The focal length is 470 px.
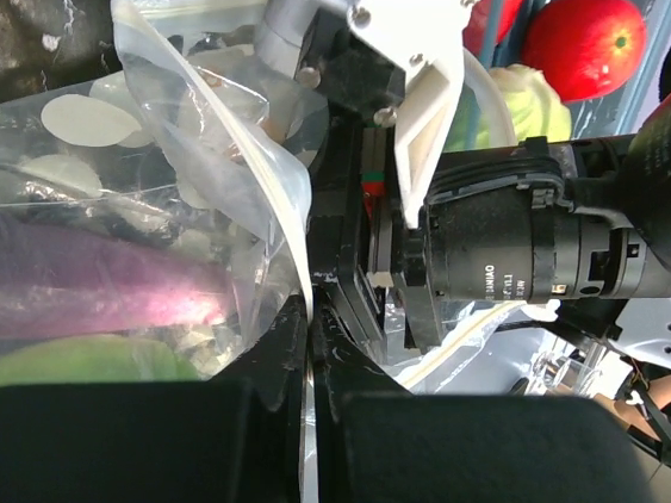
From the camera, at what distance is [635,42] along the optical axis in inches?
13.04

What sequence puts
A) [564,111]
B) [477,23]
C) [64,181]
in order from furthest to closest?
1. [564,111]
2. [477,23]
3. [64,181]

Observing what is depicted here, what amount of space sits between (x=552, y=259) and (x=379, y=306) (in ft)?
0.19

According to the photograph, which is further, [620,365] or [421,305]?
[620,365]

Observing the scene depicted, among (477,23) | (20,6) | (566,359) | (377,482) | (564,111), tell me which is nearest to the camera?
(377,482)

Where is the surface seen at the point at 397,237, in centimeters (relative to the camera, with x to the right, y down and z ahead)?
(1.9, -0.4, 14.4)

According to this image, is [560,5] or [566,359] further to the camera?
[566,359]

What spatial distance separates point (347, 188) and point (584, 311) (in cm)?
36.3

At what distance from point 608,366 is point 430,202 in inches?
56.26

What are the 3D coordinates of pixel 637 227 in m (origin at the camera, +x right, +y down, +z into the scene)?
(0.088, -0.007, 0.138)

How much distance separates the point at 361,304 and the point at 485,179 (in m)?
0.06

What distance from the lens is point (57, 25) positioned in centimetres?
16.1

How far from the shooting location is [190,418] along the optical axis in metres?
0.03

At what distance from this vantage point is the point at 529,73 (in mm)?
288

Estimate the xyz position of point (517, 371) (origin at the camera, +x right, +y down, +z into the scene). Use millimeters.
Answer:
(320, 210, 827)

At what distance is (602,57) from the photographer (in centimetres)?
32.6

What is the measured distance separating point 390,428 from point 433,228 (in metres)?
0.13

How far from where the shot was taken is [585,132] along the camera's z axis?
561 mm

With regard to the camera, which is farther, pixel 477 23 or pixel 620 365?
pixel 620 365

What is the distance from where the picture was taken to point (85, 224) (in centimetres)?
19.1

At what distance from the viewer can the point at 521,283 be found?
16.0cm

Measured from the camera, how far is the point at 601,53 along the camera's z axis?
32.5 cm

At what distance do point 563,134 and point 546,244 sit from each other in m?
0.17
